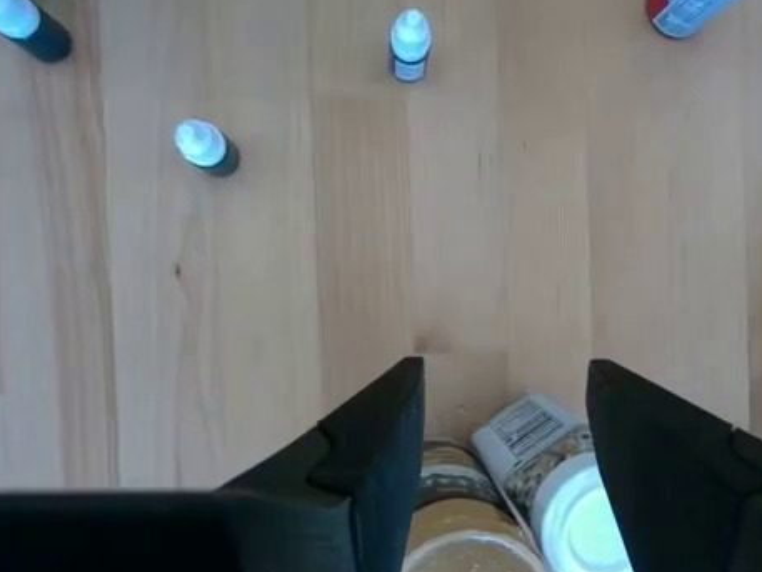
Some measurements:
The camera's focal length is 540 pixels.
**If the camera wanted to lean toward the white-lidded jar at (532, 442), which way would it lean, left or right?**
right

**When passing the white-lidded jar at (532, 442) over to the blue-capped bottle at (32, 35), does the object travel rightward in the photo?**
no

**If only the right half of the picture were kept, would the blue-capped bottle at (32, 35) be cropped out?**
yes

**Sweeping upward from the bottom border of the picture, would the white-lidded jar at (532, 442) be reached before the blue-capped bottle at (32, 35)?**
yes

